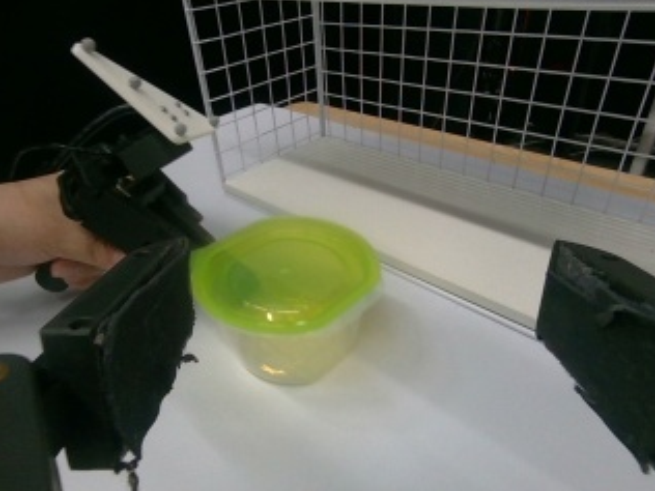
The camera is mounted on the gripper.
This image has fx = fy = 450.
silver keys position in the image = Not in the image.
